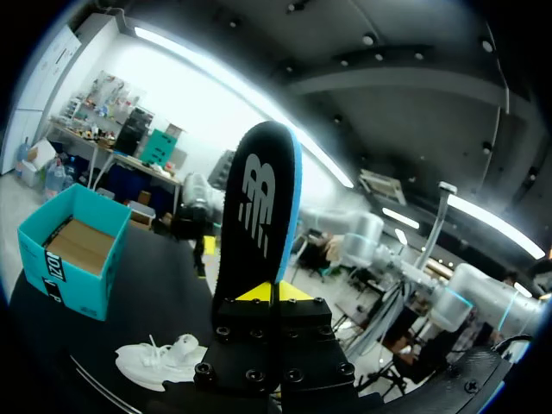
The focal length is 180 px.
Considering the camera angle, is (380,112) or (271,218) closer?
(271,218)

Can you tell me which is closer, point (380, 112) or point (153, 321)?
point (153, 321)

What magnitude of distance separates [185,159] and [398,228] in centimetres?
626.5

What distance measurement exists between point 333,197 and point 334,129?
1922 millimetres

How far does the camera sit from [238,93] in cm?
273.2

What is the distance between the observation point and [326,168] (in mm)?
4574

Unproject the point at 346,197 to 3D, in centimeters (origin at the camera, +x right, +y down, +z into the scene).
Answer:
(205.0, -43.0, 509.7)

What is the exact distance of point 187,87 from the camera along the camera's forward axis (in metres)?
2.228

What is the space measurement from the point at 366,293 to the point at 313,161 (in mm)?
3969

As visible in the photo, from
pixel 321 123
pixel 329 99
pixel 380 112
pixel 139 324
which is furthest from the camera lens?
pixel 321 123

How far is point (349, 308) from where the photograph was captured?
124.4 cm

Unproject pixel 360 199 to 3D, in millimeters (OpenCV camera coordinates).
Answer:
(2461, -354, 4989)

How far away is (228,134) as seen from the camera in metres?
2.935

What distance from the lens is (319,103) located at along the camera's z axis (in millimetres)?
3248

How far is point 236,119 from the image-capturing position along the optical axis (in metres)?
2.929

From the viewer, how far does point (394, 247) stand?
5512mm

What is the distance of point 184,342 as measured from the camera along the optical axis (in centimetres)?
23.3

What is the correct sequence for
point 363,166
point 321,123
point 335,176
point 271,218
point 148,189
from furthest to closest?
point 335,176 > point 363,166 > point 321,123 > point 148,189 > point 271,218

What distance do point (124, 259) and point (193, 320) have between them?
0.337 m

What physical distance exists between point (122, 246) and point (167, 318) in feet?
1.004

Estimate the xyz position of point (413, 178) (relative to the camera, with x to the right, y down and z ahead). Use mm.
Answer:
(2864, -703, 2987)

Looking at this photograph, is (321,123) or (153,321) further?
(321,123)

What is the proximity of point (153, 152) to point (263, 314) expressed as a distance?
279.2 cm
